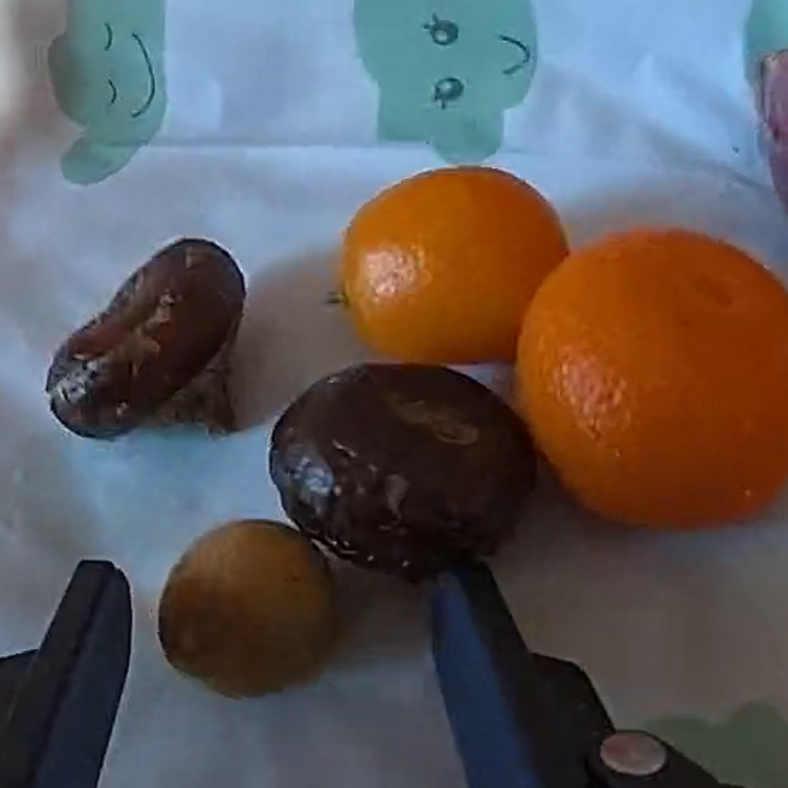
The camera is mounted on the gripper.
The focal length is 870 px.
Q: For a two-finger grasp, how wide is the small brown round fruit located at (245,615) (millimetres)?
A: 25 millimetres
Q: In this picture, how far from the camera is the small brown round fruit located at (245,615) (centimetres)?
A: 11.5 centimetres
